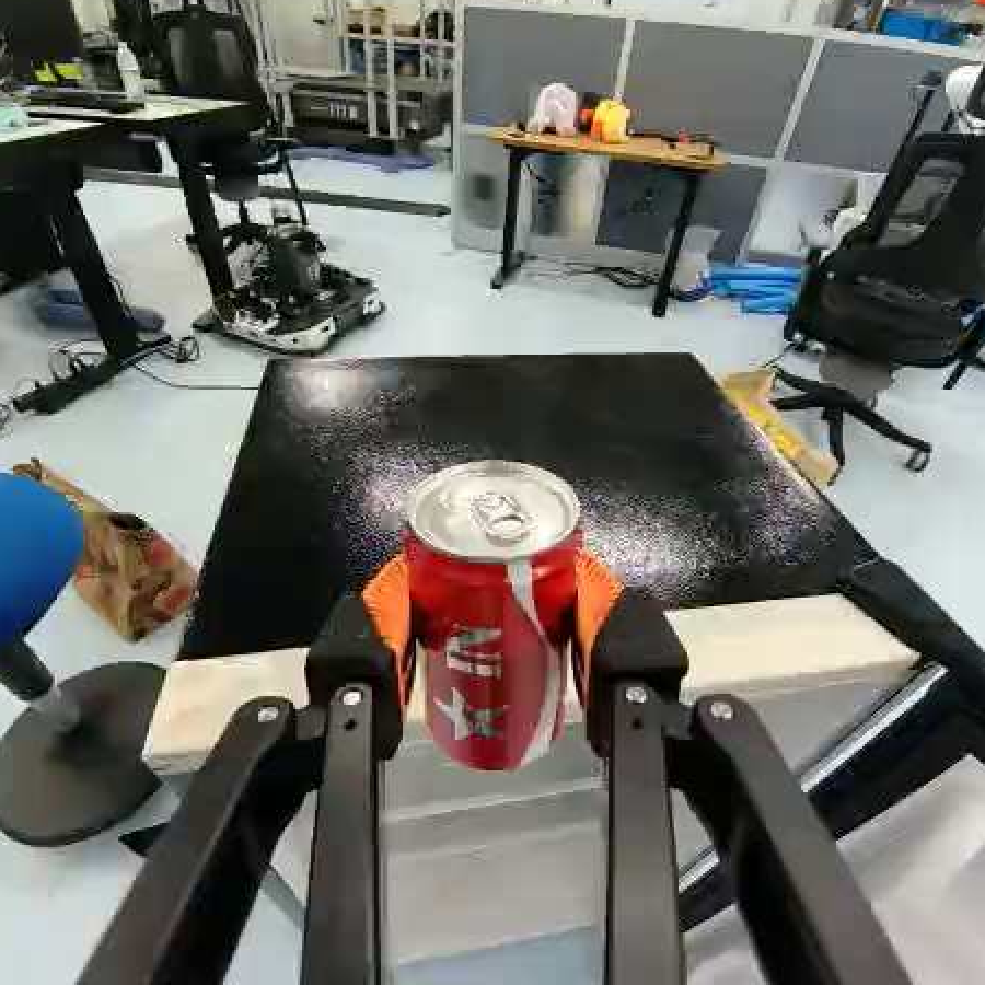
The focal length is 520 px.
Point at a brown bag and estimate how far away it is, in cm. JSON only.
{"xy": [134, 578], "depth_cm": 104.5}
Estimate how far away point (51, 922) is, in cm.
76.8
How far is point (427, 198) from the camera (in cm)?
403.7
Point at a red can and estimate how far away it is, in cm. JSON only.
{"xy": [491, 644], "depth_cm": 15.9}
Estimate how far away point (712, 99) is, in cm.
252.2
